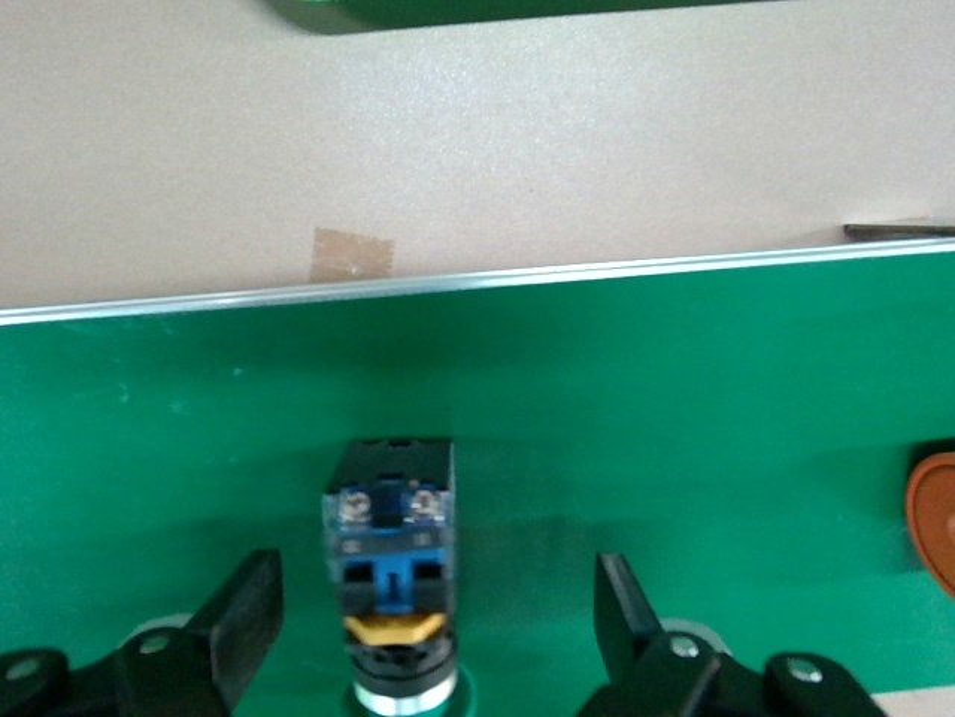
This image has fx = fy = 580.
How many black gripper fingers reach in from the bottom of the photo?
Two black gripper fingers are visible.
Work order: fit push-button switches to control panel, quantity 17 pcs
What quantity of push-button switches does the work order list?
17 pcs
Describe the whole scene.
A gripper is open above a green surface with a pale metallic edge, and a black and blue electrical component with a yellow piece sits between its fingers. A round reddish-brown object is partly visible at the right. Beyond the green surface is a beige area with a small patch of brown tape.
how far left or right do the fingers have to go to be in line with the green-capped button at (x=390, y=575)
1.0 cm to the left
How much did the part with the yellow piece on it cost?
Can't tell from the photo.
